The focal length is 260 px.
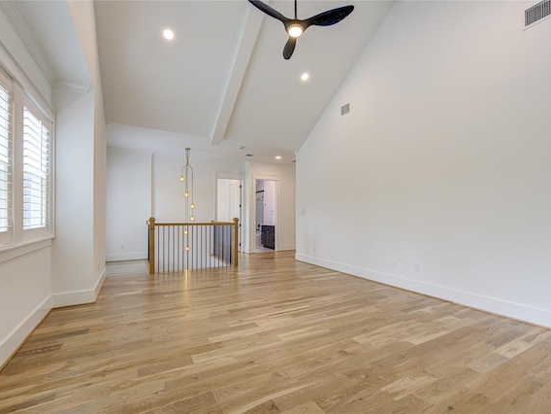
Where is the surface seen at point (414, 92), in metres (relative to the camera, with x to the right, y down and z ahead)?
(2.06, -1.70, 3.93)

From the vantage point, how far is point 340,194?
5206 millimetres

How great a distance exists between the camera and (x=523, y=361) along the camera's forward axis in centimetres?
210

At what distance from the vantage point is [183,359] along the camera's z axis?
2.00 m

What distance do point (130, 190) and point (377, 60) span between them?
636 centimetres

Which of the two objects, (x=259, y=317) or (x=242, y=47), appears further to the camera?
(x=242, y=47)

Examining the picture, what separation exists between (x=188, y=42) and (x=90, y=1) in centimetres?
123

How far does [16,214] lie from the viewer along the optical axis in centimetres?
213

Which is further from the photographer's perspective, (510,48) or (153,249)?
(153,249)

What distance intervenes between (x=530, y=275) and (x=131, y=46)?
5637 mm

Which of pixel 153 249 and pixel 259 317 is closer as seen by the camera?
pixel 259 317

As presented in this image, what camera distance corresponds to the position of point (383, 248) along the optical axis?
14.3 feet

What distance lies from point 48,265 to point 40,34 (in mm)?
2314

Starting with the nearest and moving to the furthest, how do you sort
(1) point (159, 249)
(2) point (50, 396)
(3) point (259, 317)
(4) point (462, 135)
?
(2) point (50, 396)
(3) point (259, 317)
(4) point (462, 135)
(1) point (159, 249)

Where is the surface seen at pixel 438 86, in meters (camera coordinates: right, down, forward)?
(2.24, -1.66, 3.64)

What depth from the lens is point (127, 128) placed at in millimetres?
5094

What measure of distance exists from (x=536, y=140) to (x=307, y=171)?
3905mm

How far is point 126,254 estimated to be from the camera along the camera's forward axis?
666 cm

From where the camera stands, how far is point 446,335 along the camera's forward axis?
2.51 meters

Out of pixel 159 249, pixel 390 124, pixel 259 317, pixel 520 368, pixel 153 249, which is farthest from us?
pixel 159 249

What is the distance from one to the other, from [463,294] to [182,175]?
678 centimetres

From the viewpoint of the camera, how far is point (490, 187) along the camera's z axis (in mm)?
3124

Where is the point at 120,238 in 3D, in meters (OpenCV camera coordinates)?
(-4.02, 0.81, 6.62)
